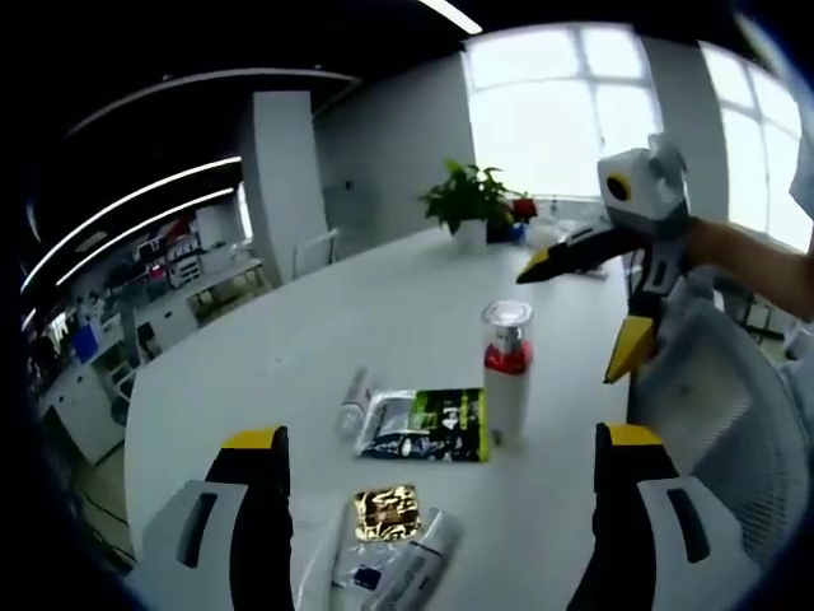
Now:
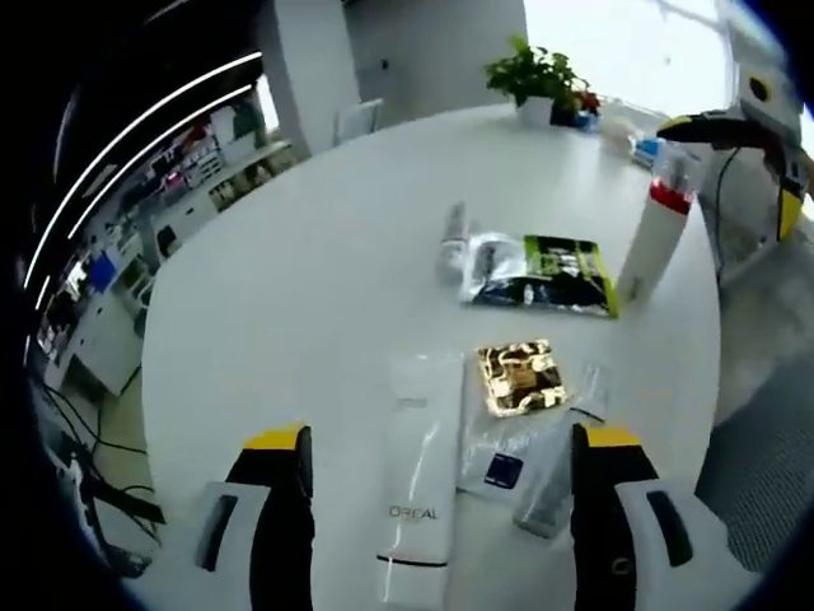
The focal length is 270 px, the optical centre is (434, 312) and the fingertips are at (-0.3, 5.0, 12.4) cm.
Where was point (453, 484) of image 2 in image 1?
[329, 579]
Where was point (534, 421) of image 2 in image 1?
[392, 547]
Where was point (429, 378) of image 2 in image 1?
[321, 510]
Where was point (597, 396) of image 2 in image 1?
[437, 534]
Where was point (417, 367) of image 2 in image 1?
[314, 502]
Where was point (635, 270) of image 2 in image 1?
[492, 424]
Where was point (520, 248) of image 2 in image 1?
[408, 406]
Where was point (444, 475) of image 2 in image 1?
[321, 572]
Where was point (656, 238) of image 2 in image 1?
[502, 397]
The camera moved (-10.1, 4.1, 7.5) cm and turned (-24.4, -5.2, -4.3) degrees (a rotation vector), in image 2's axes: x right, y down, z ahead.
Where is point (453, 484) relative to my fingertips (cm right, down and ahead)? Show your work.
Match in image 1: (329, 579)
Lens distortion: too large to triangulate
Estimated depth ≈ 14.3 cm
Right of the camera ≈ 1.2 cm
Down from the camera ≈ 10.7 cm
Offset = (right, down, depth) - fingertips = (1.2, 10.7, 14.3) - (-0.3, 5.0, 12.4) = (1.5, 5.7, 1.9) cm
Between the fingers? no
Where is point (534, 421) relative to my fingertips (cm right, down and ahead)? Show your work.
Match in image 1: (392, 547)
Lens distortion: too large to triangulate
Estimated depth ≈ 17.0 cm
Right of the camera ≈ 7.1 cm
Down from the camera ≈ 7.7 cm
Offset = (right, down, depth) - fingertips = (7.1, 7.7, 17.0) - (-0.3, 5.0, 12.4) = (7.4, 2.7, 4.6) cm
Between the fingers? no
